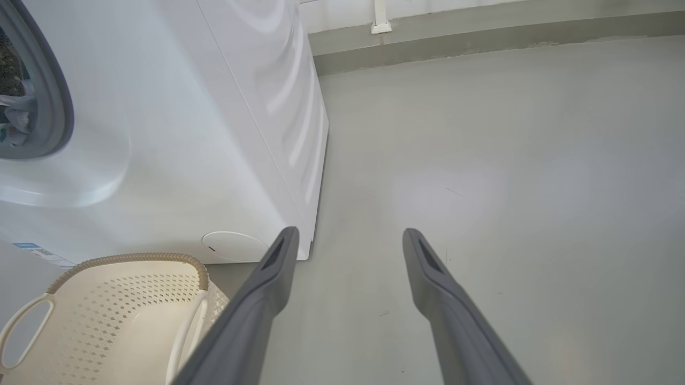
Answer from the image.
The direct distance between the point at x=381, y=97 and the pale skirting at x=482, y=38 works out to 37 centimetres.
Looking at the point at x=291, y=128 and the point at x=381, y=97, what sits nearer the lens is the point at x=291, y=128.
Measured from the camera, the pale skirting at x=482, y=38 is 78 centimetres away.
The camera depth at the point at x=398, y=261 is 44 centimetres.
With the point at x=154, y=46 set to zero depth, the point at x=288, y=209 sits at 19 centimetres.
The point at x=109, y=254 lies at roughly 47 centimetres from the camera.
The point at x=453, y=252 appears at a camera distance of 43 centimetres.
Going straight from the point at x=398, y=261 to the point at x=453, y=252 covers 9 centimetres.
